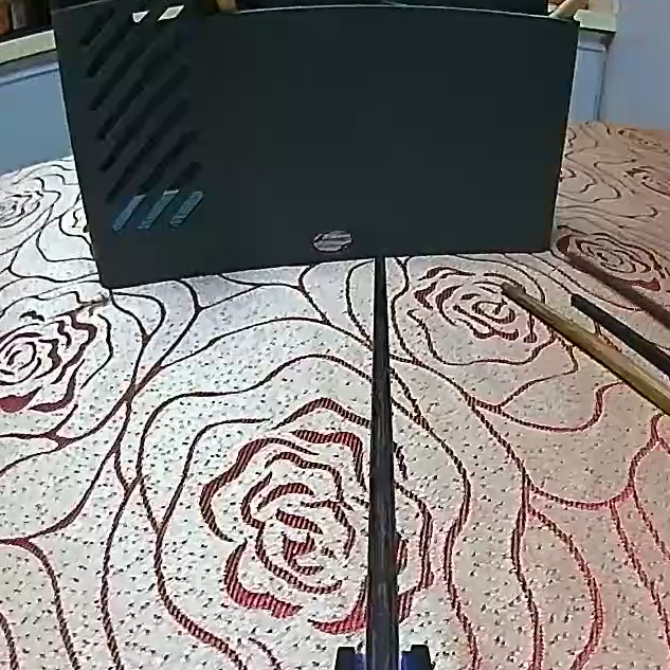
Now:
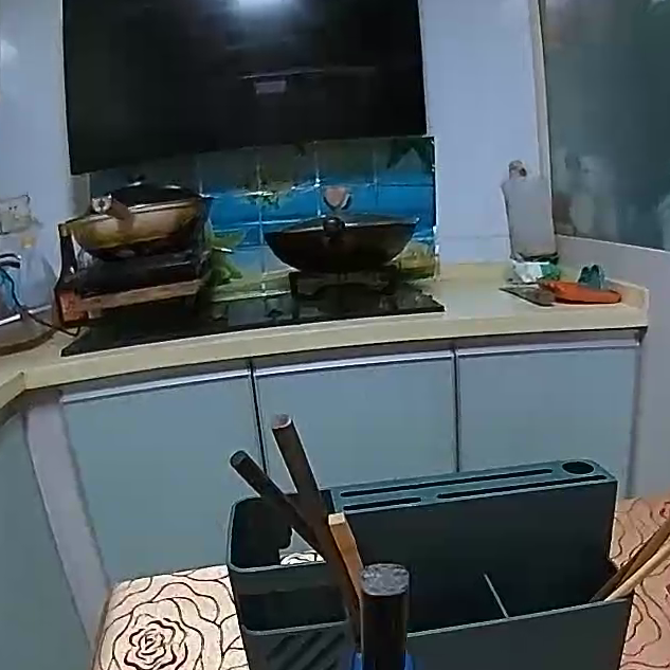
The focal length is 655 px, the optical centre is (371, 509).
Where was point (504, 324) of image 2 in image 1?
hidden
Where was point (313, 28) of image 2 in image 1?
out of view
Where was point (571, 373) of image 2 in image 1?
hidden
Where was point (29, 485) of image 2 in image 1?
out of view
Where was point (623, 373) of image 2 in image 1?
[588, 72]
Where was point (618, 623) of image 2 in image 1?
[560, 53]
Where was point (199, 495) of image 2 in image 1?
hidden
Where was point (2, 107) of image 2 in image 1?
out of view
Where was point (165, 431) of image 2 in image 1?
hidden
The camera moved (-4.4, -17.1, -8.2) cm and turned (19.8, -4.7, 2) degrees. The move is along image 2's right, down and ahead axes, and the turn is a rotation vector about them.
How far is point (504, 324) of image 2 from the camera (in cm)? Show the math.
In image 1: hidden, so can't triangulate
Depth ≈ 114.5 cm
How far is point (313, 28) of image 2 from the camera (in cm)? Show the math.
In image 1: out of view, so can't triangulate
Depth ≈ 121.0 cm
